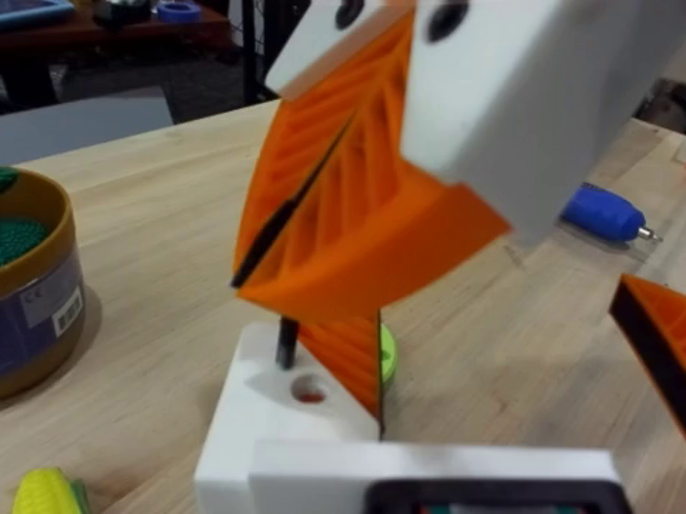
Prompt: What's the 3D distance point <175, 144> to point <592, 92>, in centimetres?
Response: 59.9 cm.

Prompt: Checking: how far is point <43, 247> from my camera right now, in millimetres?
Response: 296 mm.

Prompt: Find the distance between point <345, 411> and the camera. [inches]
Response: 3.6 in.

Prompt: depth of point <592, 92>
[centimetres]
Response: 7.1 cm.

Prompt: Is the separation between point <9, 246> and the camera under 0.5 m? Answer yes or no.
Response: Yes.

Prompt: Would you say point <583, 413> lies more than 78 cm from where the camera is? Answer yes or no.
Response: No.

